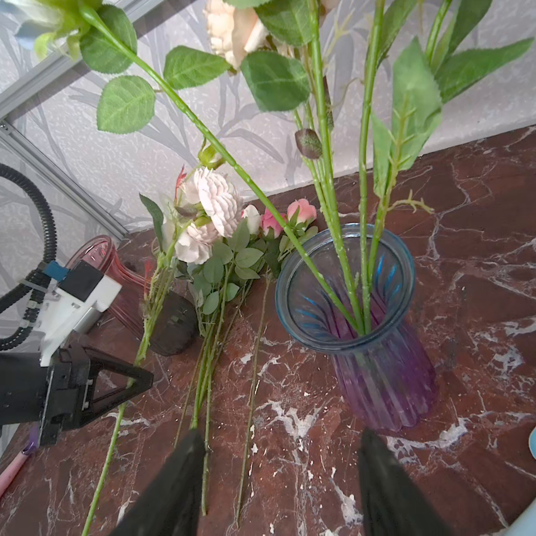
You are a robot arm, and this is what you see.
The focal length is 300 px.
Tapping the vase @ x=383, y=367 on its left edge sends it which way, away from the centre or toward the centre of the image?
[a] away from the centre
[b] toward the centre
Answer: [a]
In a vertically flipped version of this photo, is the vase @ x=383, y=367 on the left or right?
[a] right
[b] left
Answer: [a]
